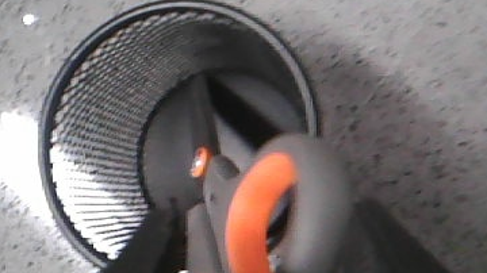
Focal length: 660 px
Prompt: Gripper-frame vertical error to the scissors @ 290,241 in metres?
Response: up: 0.006 meters

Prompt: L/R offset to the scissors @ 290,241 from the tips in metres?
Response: right: 0.004 meters

